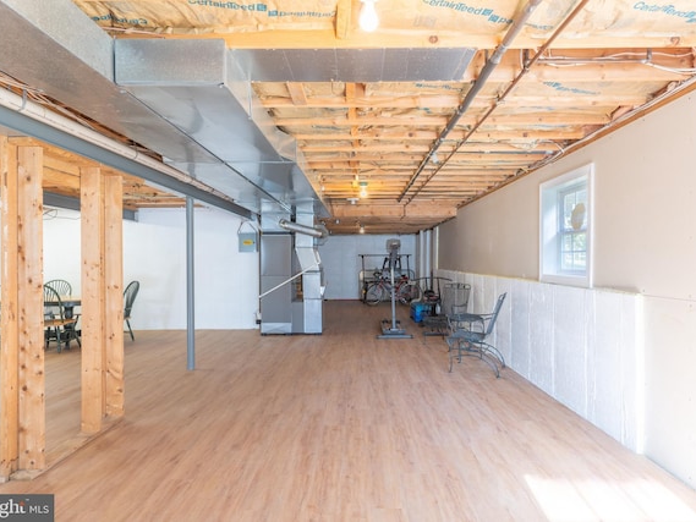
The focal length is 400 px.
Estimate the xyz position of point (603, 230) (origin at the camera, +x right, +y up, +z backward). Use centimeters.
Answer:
(201, 24, -306)

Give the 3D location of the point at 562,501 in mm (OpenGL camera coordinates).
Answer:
(1127, -1267, -2057)

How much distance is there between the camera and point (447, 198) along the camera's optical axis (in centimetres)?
679

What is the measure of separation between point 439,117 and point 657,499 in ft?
8.84

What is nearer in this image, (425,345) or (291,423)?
(291,423)

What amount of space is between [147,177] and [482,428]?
3.41 meters

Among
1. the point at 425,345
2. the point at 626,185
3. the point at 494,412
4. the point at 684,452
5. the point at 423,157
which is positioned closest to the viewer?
the point at 684,452

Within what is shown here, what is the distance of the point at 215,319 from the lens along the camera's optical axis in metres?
7.60

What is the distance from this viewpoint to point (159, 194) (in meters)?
6.14

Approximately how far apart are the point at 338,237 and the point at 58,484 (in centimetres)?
1080

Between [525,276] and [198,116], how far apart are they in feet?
12.6

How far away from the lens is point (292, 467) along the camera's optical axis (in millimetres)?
2470

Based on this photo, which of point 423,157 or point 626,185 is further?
point 423,157

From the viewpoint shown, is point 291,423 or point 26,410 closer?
point 26,410

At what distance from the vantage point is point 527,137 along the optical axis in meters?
3.35

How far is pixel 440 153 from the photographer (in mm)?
3983

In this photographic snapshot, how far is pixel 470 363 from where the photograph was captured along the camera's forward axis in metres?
4.82

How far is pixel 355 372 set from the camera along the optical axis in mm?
4558

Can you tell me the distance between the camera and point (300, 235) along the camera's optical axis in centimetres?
652

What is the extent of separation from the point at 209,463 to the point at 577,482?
2.20 m

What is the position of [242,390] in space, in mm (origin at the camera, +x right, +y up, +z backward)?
(-1034, -1280, -3968)

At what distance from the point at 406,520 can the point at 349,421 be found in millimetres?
1243

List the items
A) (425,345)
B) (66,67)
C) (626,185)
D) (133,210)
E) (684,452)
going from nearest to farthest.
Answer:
(66,67) < (684,452) < (626,185) < (425,345) < (133,210)
